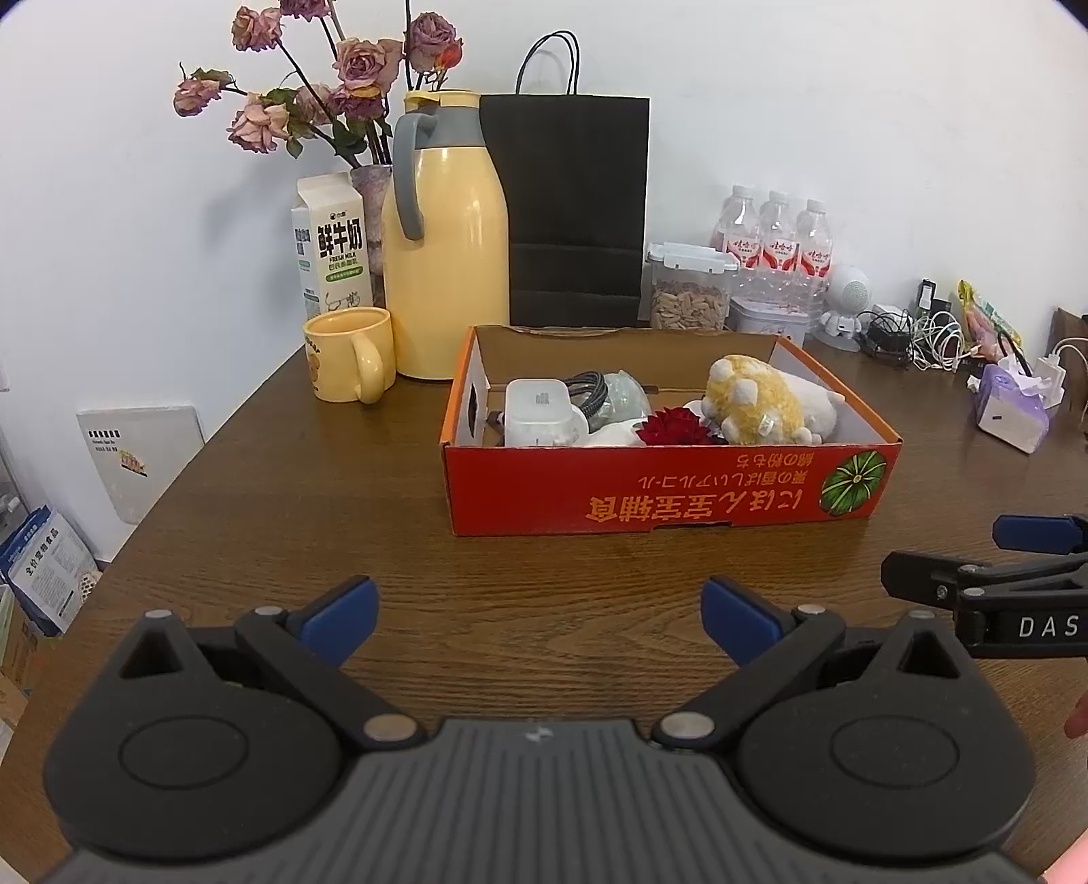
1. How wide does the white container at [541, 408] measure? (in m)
Just about 0.048 m.
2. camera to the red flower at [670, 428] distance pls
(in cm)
I'd estimate 36.4 cm.
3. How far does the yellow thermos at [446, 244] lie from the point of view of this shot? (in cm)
It's roughly 46.7 cm from the lens.
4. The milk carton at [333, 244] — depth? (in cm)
Close to 53.4 cm.
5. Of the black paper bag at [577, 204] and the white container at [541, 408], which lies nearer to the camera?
Going with the white container.
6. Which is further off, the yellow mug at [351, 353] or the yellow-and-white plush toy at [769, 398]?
The yellow mug is more distant.
